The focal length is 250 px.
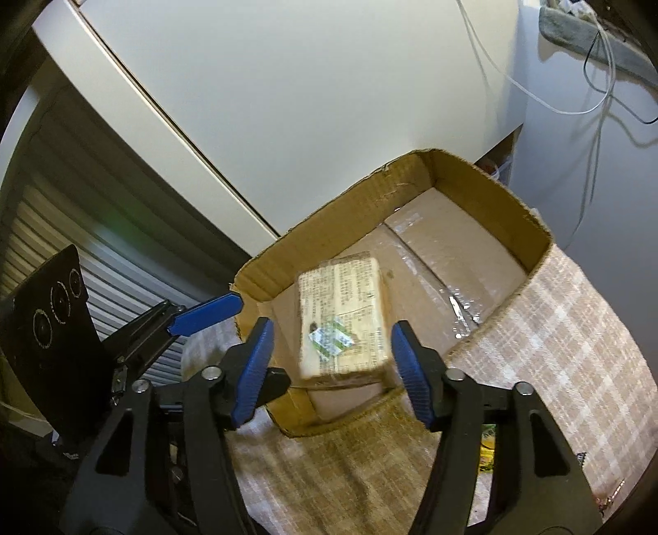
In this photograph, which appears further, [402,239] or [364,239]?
[364,239]

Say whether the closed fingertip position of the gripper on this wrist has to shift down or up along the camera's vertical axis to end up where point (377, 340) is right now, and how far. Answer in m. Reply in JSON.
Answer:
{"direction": "down", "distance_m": 0.024}

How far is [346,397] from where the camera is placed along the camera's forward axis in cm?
19.6

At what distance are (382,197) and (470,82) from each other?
269 millimetres

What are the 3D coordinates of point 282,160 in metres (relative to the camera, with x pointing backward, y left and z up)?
(-0.247, 0.050, 0.104)

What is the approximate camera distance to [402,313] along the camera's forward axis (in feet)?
0.714

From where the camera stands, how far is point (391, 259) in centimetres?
24.8

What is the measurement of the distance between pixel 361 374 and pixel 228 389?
0.132m

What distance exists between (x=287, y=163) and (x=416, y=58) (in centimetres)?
20.9

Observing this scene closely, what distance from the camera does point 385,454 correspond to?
0.162 m

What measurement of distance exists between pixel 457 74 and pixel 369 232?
277mm

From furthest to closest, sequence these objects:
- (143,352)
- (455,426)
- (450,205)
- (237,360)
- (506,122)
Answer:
(506,122) → (450,205) → (143,352) → (237,360) → (455,426)

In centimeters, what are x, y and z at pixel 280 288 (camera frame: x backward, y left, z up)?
(-27.2, 5.5, -3.1)

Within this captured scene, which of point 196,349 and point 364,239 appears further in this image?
point 196,349

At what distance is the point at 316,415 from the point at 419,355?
15.7 centimetres

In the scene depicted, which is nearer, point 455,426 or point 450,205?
point 455,426

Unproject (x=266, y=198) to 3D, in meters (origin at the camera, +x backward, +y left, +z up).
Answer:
(-0.268, 0.070, 0.068)

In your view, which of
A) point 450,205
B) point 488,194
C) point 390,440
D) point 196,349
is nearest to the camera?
point 390,440

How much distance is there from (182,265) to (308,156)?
1.034 feet

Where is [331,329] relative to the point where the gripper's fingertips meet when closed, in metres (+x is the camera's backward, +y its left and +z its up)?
(-0.069, 0.000, -0.019)

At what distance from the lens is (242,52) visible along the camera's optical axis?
0.151 metres

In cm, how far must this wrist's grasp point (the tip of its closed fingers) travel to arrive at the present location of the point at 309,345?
8.1

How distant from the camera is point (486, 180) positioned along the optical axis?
0.603 feet

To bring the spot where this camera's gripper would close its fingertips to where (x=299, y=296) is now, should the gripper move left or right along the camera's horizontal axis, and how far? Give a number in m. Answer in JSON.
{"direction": "left", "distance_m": 0.029}

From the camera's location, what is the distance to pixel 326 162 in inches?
10.86

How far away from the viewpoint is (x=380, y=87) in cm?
23.5

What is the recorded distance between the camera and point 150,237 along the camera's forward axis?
342 mm
